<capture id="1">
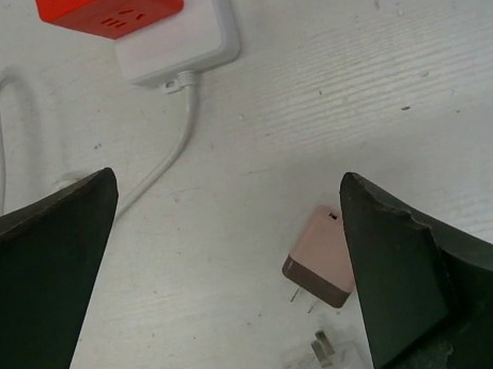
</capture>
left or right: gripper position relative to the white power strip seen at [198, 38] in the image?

right

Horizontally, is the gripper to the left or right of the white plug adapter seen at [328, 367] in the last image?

left

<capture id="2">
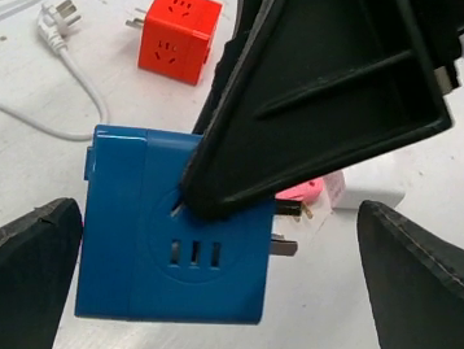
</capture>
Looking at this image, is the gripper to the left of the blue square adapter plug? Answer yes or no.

No.

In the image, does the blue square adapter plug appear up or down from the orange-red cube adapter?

down

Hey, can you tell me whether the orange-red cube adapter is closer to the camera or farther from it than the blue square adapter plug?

farther

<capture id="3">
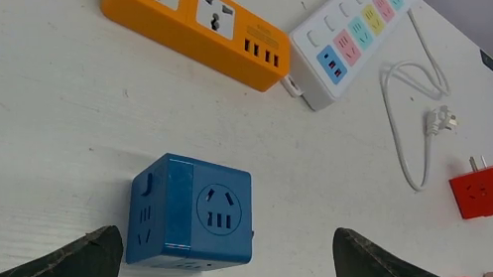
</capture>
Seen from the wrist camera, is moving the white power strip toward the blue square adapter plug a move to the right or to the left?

left

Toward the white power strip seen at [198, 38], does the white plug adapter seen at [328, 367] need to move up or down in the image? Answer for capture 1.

up

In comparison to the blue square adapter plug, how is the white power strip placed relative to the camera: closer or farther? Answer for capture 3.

farther

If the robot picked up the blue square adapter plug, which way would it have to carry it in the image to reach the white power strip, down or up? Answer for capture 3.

up

